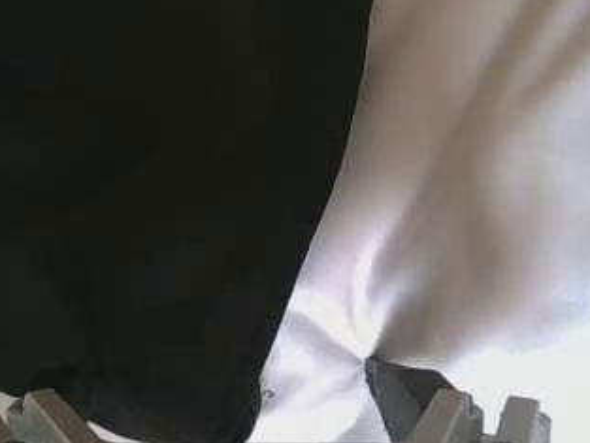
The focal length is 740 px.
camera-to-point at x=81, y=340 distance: 0.222 meters
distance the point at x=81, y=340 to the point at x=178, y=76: 0.086 meters
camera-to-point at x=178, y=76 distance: 0.222 meters
